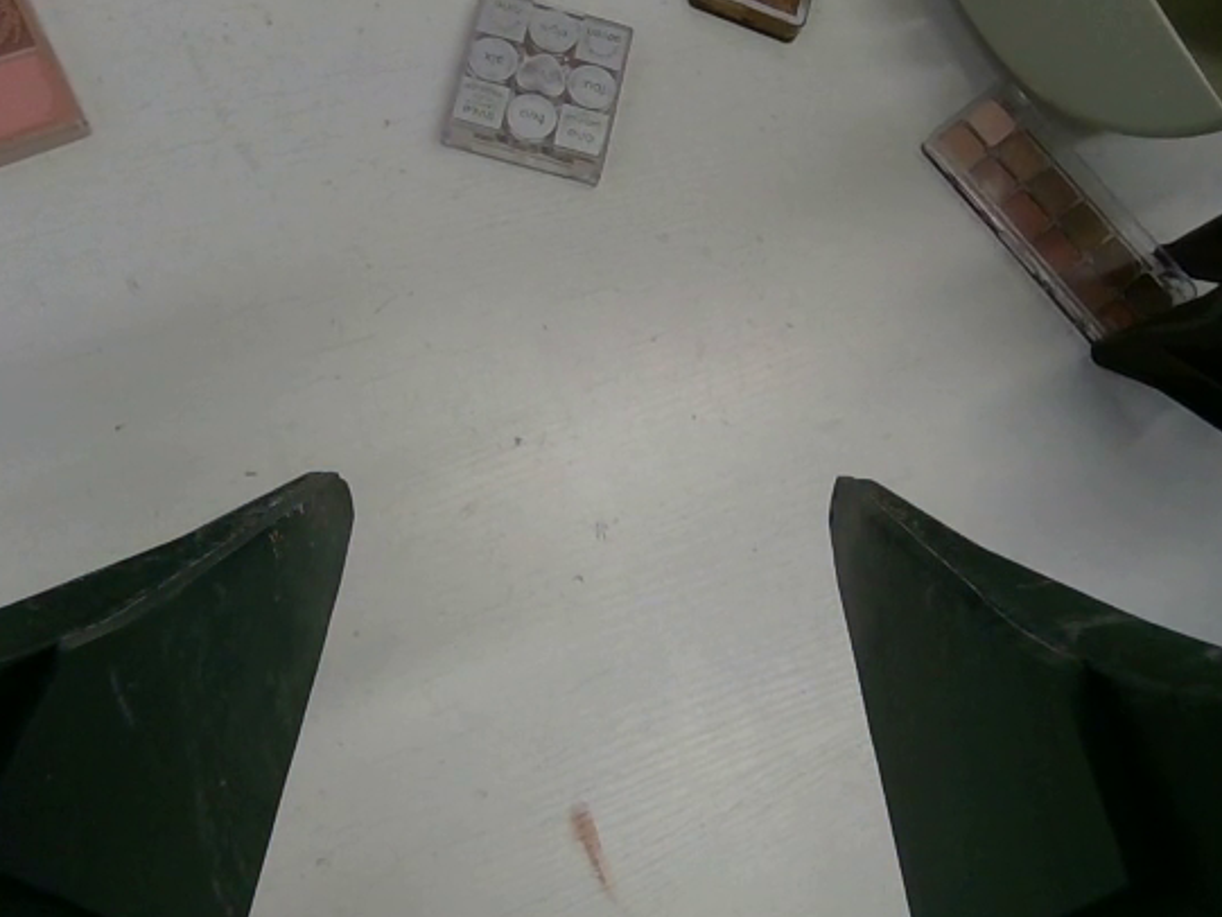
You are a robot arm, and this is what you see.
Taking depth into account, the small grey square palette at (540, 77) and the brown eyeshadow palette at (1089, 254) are 25.4 cm apart.
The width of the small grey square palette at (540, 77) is 6.2 cm.
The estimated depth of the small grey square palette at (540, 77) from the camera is 35.7 cm.
